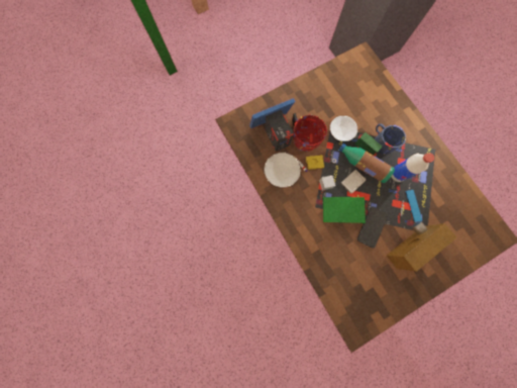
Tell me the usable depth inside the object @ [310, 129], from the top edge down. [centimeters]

8.3

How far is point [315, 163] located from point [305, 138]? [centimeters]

11.2

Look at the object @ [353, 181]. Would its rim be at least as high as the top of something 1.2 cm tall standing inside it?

No

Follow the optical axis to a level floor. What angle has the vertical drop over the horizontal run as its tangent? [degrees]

78

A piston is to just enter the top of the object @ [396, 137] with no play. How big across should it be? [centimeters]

8.4

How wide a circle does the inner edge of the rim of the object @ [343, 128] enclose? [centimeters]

10.3

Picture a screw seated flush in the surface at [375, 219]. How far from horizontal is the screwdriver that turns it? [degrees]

90

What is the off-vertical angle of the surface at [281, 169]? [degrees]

88

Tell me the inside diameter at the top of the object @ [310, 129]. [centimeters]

11.9

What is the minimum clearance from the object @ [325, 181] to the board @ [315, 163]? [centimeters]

4.5

